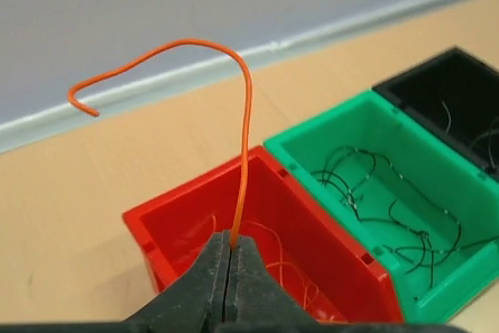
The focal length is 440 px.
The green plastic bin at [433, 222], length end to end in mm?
about 182 mm
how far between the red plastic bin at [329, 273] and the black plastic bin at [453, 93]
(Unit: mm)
about 245 mm
